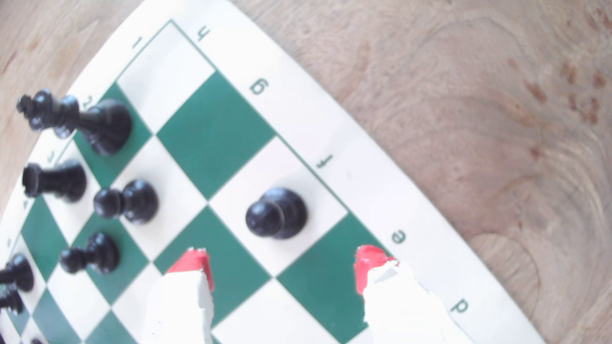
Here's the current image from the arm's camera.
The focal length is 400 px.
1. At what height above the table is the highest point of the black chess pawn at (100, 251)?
It reaches 3.1 centimeters.
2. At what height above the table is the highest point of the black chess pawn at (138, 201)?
Its top is 3.0 centimeters up.
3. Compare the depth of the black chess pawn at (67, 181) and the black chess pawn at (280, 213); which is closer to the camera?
The black chess pawn at (280, 213), I think.
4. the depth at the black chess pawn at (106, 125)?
Roughly 13.8 centimeters from the viewpoint.
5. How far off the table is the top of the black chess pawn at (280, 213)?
It reaches 2.6 centimeters.
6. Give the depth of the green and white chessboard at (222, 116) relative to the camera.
Roughly 14.3 centimeters.
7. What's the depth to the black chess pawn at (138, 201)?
The camera is 13.7 centimeters from the black chess pawn at (138, 201).
